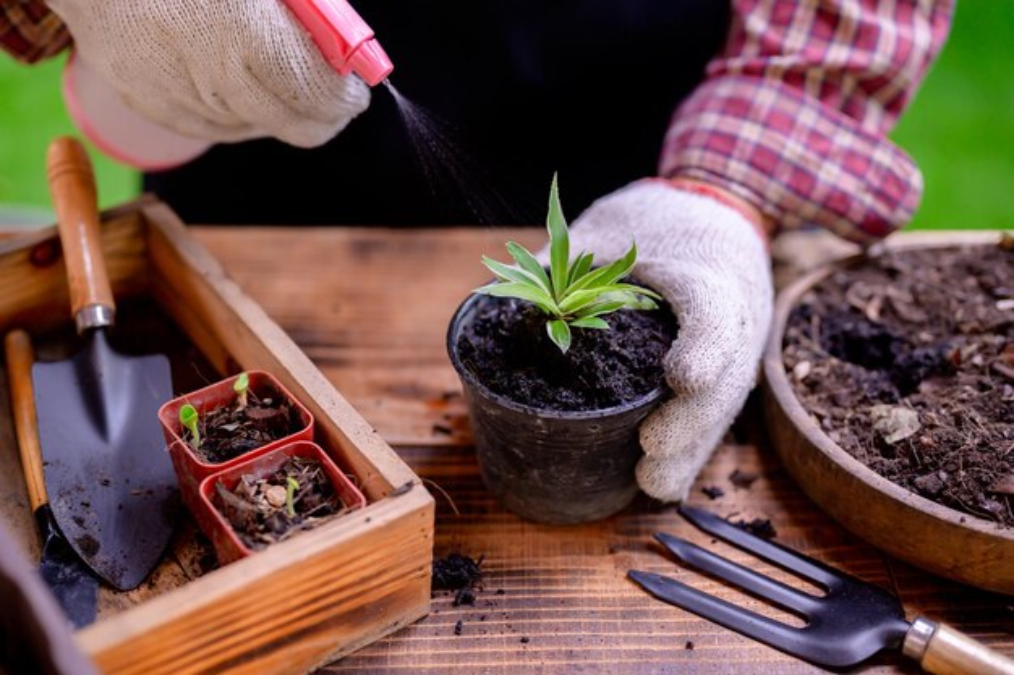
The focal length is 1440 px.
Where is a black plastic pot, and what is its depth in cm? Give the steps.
Location: (551, 447)
Edges: (447, 352), (632, 499)
Span in the image = √((632 − 447)² + (499 − 352)²) = 236 px
Actual span ≈ 10.8 cm
Distance from the camera = focal length × actual span ÷ span in the image = 1440 × 10.8 ÷ 236 = 65.9 cm
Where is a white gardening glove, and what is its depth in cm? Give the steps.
Location: (703, 309)
Edges: (668, 183), (684, 497)
Span in the image = √((684 − 668)² + (497 − 183)²) = 314 px
Actual span ≈ 15.0 cm
Distance from the camera = focal length × actual span ÷ span in the image = 1440 × 15.0 ÷ 314 = 68.8 cm
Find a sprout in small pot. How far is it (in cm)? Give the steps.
Location: (561, 379)
Edges: (554, 178), (561, 522)
Span in the image = √((561 − 554)² + (522 − 178)²) = 344 px
Actual span ≈ 15.5 cm
Distance from the camera = focal length × actual span ÷ span in the image = 1440 × 15.5 ÷ 344 = 64.9 cm
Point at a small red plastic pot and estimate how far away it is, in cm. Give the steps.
Location: (261, 470)
Edges: (198, 522), (332, 462)
Span in the image = √((332 − 198)² + (522 − 462)²) = 147 px
Actual span ≈ 6.2 cm
Distance from the camera = focal length × actual span ÷ span in the image = 1440 × 6.2 ÷ 147 = 60.7 cm
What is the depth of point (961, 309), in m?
0.751
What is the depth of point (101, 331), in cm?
71.1
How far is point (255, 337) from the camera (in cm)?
67.8
